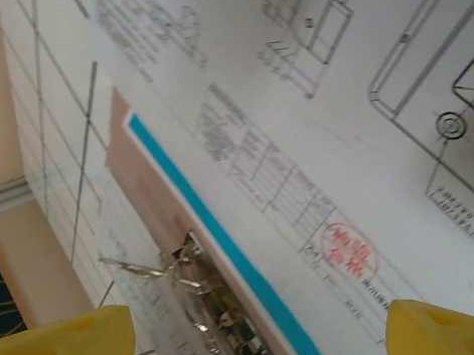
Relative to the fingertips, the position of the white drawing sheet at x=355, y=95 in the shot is higher.
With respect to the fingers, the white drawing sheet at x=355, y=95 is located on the right.
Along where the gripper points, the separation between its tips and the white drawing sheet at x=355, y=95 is 0.051 meters.
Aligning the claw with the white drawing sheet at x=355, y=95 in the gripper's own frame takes 0.030 meters right and 0.041 meters up.
